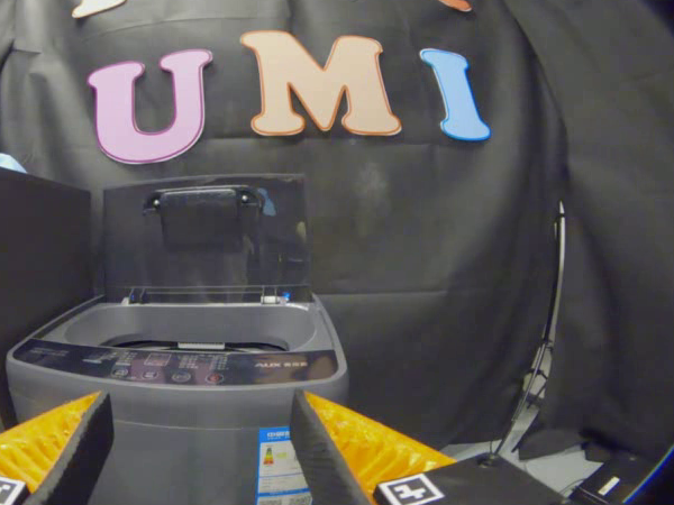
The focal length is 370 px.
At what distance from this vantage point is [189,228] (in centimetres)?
67.8

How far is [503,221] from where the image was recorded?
0.85 metres

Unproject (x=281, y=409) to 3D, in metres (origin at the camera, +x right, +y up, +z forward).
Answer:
(-0.038, -0.150, 0.282)

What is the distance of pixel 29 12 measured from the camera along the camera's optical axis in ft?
1.64

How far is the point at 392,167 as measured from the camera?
771 millimetres

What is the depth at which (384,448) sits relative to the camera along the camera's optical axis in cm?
10.4

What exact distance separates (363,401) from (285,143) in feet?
2.17

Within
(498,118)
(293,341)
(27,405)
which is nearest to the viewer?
(27,405)

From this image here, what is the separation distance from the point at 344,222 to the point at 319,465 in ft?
2.17

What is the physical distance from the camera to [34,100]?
0.57 meters

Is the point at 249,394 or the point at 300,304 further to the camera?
the point at 300,304

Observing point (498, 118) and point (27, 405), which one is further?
point (498, 118)

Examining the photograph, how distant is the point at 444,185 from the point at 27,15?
1.16 meters

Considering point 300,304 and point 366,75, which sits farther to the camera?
point 366,75

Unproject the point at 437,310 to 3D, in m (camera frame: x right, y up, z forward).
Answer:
(0.235, -0.144, 0.809)

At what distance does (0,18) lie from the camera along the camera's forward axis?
43.3 centimetres

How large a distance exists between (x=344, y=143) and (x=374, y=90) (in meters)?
0.17

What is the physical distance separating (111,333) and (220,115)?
0.53m

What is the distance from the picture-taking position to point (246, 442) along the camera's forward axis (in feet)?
0.91

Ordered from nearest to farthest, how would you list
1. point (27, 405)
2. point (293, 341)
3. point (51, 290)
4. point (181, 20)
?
point (27, 405) → point (51, 290) → point (293, 341) → point (181, 20)

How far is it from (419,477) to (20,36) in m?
1.13

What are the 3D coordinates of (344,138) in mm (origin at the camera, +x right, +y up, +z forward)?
(28, 269, 742)

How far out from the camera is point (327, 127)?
0.73 meters
